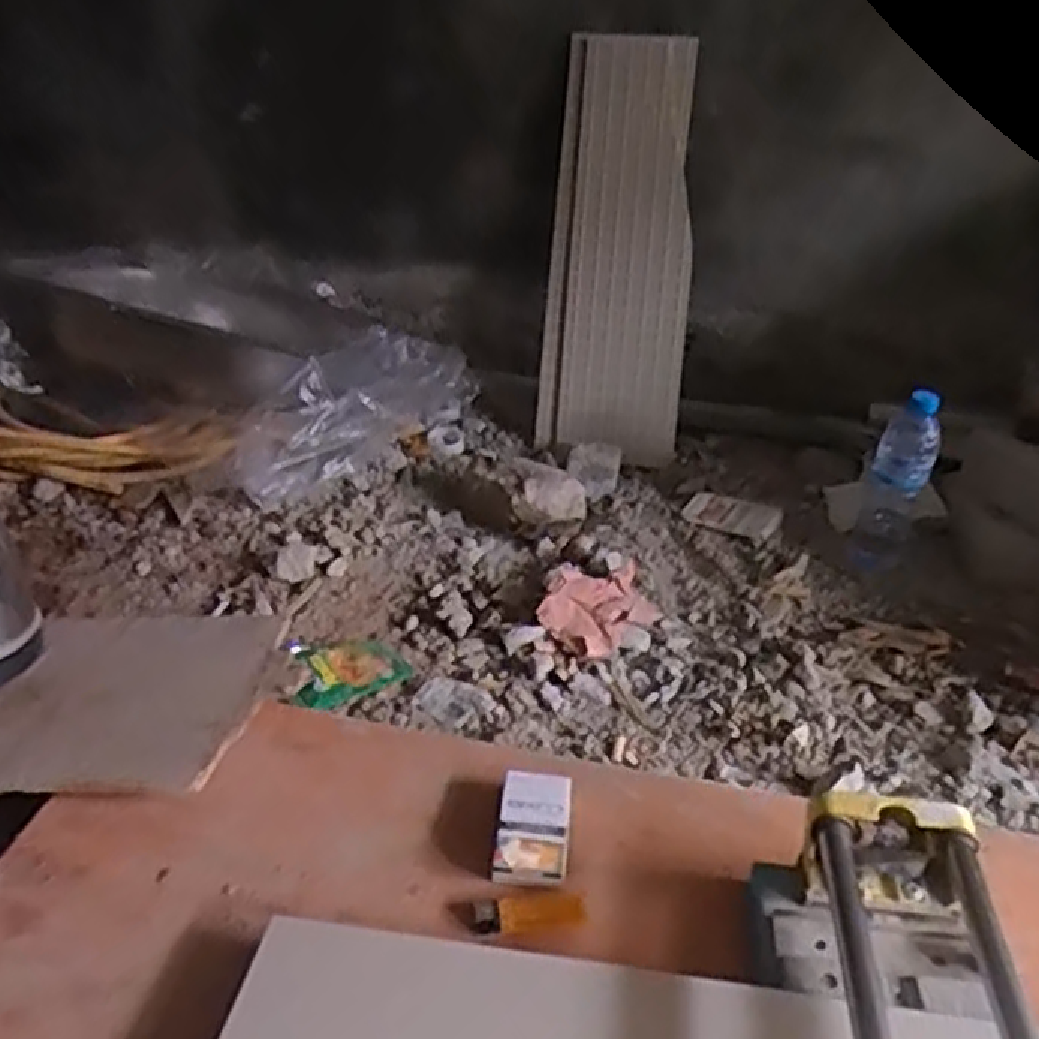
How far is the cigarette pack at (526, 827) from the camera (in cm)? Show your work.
Edges: (539, 772), (528, 885)
Actual size ≈ 8.6 cm
Size in pixels = √((539 - 528)² + (885 - 772)²) = 114 px
Focal length ≈ 960 px
Distance = focal length · actual size / size in pixels = 960 · 8.6 / 114 = 72.4 cm
